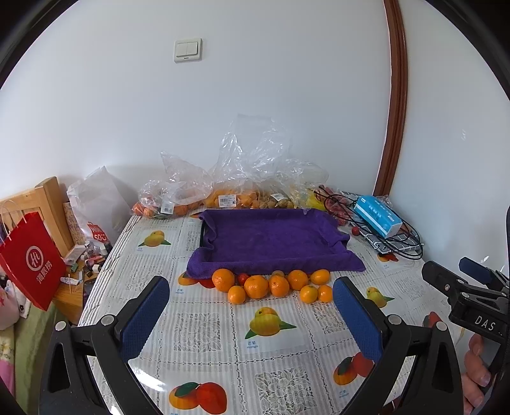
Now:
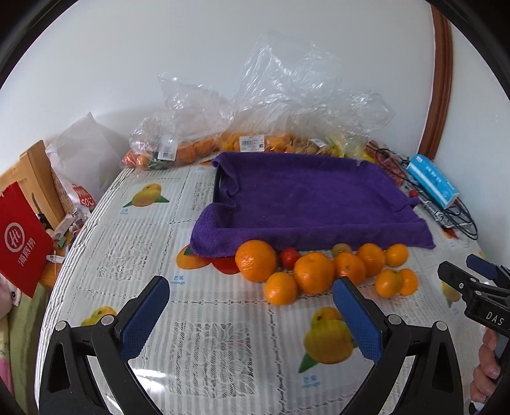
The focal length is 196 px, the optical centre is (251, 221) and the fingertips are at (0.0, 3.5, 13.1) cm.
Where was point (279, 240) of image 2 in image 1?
[237, 269]
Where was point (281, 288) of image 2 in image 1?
[236, 294]
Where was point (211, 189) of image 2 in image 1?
[198, 236]
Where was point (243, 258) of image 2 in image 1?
[216, 278]
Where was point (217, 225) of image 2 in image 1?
[202, 260]
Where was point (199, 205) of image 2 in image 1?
[190, 247]
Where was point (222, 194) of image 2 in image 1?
[205, 241]
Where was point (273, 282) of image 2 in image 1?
[232, 291]
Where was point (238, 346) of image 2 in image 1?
[212, 324]
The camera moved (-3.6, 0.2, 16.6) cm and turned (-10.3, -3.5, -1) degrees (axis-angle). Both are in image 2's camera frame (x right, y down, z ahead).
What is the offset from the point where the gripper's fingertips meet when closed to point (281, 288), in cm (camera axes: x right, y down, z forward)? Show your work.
Match in image 1: (236, 294)
Lens distortion: too large to triangulate
Estimated depth ≈ 17.4 cm
Right of the camera ≈ 2.8 cm
Down from the camera ≈ 6.2 cm
From the fingertips = (right, down, depth) - fingertips = (2.8, 6.2, 17.4) - (0.0, 3.5, 13.1) = (2.8, 2.7, 4.3) cm
Would the fingertips close on that exact spot? no
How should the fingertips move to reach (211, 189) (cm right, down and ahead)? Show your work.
Match in image 1: (198, 236)
Lens distortion: too large to triangulate
Estimated depth ≈ 32.4 cm
Right of the camera ≈ -6.8 cm
Down from the camera ≈ -5.3 cm
From the fingertips = (right, down, depth) - fingertips = (-6.8, -5.3, 32.4) - (0.0, 3.5, 13.1) = (-6.8, -8.8, 19.3) cm
Would the fingertips close on that exact spot? no
